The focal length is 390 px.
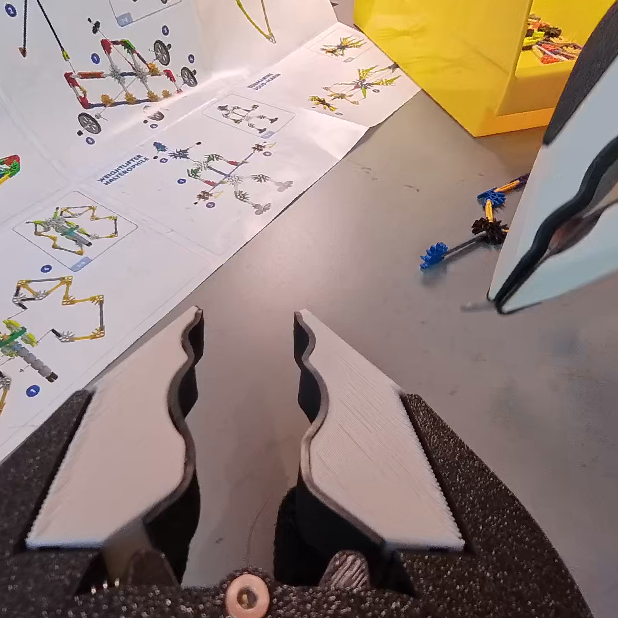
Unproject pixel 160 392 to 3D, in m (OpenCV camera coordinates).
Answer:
(-0.037, 0.021, 0.088)

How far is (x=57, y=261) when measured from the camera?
0.232 meters

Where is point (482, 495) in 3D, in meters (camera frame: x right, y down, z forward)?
(0.031, 0.035, 0.072)

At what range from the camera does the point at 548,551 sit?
64 mm

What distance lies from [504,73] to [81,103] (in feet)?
1.031

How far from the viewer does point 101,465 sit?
0.067m

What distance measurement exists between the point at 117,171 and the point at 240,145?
10.2 cm

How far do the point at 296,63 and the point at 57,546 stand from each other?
0.479 meters

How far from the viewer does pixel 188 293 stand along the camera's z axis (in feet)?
0.744

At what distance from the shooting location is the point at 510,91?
31.3 centimetres

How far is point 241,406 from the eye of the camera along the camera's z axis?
0.183m

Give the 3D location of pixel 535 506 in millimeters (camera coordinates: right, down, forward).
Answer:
(93, 85, 169)

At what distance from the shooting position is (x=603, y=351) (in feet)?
0.742

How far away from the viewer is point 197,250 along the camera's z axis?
0.251 meters

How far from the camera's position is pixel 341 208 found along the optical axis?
290 millimetres

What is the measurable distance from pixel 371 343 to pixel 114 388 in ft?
0.495
